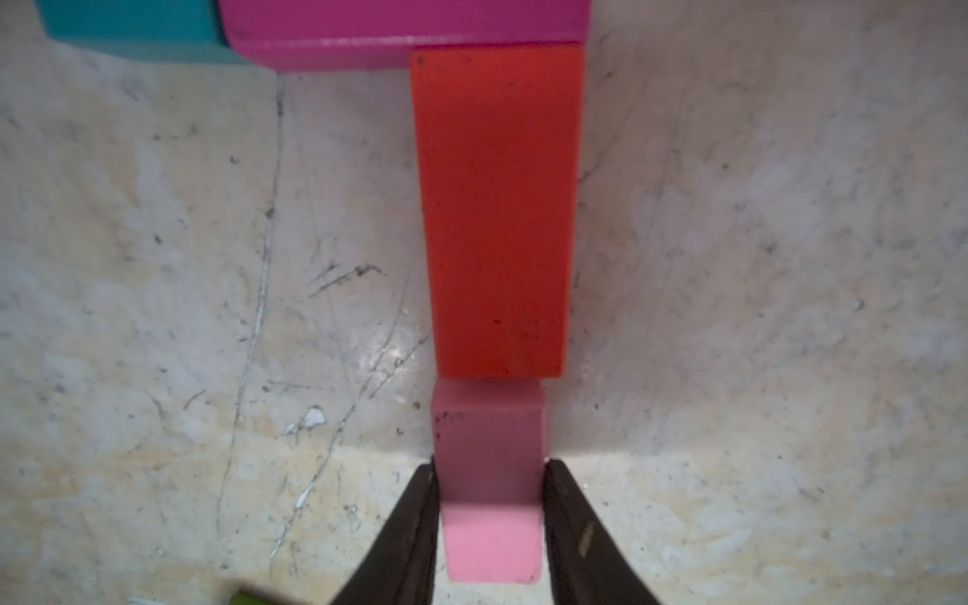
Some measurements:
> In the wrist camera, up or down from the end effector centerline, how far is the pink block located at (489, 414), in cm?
2.9 cm up
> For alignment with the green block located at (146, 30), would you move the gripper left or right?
left
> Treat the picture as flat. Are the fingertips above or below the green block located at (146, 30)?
below
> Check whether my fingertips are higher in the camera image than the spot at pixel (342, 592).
yes
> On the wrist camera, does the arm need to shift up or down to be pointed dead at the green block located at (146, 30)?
up
